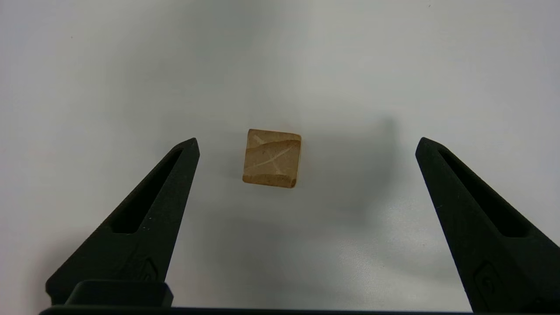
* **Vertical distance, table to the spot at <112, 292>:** 10.9 cm
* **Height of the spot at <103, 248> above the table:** 9.7 cm
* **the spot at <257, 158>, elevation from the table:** 3.3 cm
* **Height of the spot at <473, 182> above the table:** 6.6 cm
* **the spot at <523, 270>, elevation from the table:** 9.3 cm
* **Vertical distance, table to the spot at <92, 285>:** 10.9 cm
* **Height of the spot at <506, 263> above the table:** 8.9 cm
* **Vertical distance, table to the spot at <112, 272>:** 10.2 cm
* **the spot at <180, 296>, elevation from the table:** 0.0 cm
